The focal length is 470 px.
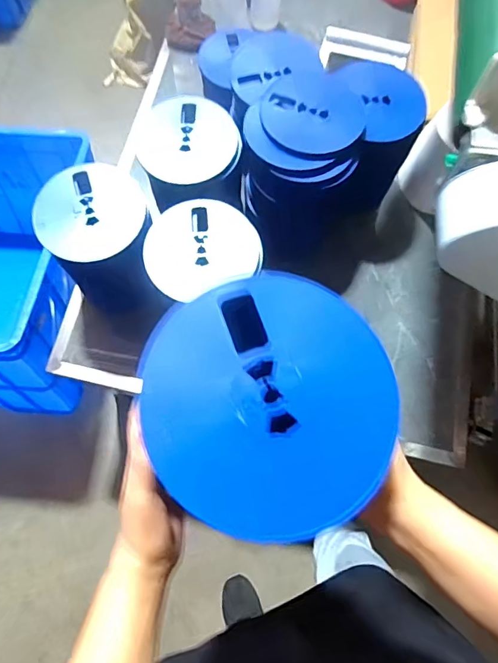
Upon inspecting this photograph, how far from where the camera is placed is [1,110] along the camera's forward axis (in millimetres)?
1701

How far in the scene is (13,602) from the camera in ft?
3.867

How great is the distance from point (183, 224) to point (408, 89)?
1.552 ft

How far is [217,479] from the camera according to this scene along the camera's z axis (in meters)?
0.308

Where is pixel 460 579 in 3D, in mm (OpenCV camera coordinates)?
(159, 186, 366)

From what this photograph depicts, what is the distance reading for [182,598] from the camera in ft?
3.802

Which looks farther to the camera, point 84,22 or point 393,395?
point 84,22

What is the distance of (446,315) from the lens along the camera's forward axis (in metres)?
0.940

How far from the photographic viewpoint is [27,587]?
1.194m

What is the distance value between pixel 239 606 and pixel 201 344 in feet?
3.495

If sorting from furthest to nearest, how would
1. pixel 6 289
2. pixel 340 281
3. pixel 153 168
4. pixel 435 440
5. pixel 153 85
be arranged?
1. pixel 6 289
2. pixel 153 85
3. pixel 340 281
4. pixel 435 440
5. pixel 153 168

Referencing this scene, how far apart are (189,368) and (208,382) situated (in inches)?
0.63

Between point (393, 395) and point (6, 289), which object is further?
point (6, 289)

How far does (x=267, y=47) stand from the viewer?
886 millimetres

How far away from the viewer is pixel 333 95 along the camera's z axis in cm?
80.8

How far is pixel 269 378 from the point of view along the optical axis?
0.323 metres

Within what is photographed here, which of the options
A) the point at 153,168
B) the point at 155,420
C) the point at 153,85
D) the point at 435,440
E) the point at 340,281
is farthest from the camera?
the point at 153,85

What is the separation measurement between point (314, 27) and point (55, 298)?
3.011 ft

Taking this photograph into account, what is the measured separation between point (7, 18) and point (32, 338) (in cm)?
144.9

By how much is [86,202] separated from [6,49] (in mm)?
1414

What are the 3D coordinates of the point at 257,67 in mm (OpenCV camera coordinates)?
(16, -491, 857)

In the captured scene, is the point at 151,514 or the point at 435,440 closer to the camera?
the point at 151,514

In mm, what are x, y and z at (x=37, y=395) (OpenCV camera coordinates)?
(-481, 146, 1056)
